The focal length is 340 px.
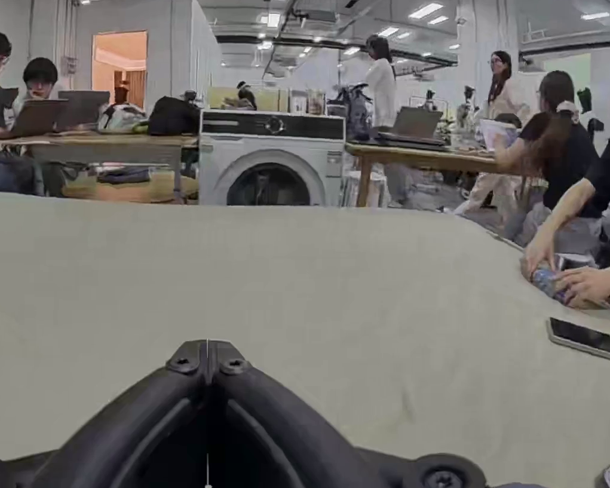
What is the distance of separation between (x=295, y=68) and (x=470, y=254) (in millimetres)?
7461

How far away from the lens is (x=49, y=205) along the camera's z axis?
2.559 feet

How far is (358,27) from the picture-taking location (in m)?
7.226

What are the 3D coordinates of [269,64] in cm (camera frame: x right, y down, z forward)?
(-64.5, -404.5, 696.9)

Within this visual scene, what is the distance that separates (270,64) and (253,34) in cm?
83.2

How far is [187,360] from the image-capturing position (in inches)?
3.53

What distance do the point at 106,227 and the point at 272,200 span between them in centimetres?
81.1

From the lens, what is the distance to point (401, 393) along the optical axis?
352mm

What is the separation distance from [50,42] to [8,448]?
6.392 meters

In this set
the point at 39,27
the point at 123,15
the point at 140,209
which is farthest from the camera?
the point at 123,15

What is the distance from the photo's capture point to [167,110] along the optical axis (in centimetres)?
122.6

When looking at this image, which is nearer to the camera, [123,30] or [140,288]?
[140,288]

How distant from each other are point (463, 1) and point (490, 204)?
4311 mm

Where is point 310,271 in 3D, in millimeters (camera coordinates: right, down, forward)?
(12, 49, 616)

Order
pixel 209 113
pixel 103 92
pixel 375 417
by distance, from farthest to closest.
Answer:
pixel 103 92
pixel 209 113
pixel 375 417

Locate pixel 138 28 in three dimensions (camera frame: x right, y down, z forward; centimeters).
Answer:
(-275.0, -381.2, 463.6)

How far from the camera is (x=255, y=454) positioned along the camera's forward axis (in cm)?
6.9

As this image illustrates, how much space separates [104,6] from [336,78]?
5223mm

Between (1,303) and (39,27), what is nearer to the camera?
(1,303)

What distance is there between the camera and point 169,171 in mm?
2025

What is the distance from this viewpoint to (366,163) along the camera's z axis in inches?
55.10

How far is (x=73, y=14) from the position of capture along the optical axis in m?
4.054

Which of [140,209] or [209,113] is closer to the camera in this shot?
[140,209]
